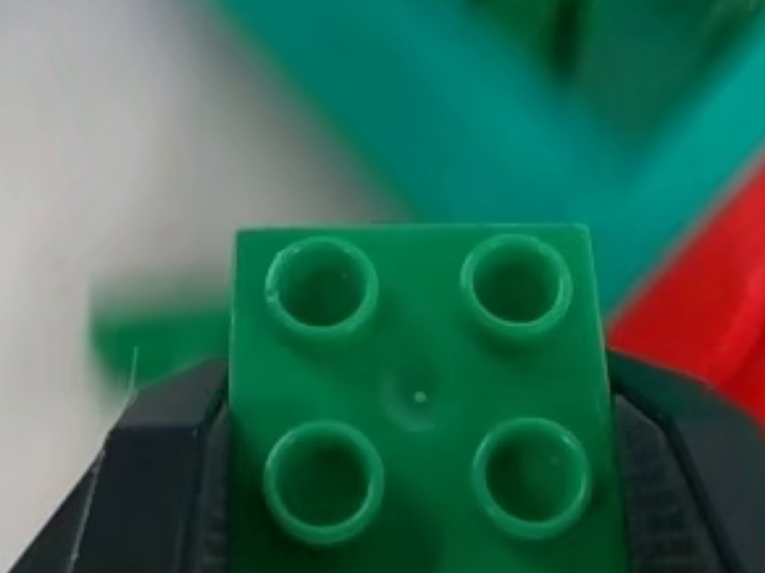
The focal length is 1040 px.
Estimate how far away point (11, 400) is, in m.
0.182
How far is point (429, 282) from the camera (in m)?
0.091
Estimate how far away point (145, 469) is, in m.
0.075
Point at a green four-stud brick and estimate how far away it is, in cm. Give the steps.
Location: (424, 419)
Edge pixels: (231, 424), (610, 415)
Apparent span = √((610 - 231)² + (424 - 415)²) = 379 px
Physical span ≈ 3.2 cm
Distance = focal length · physical span / apparent span = 1040 · 3.2 / 379 = 8.8 cm
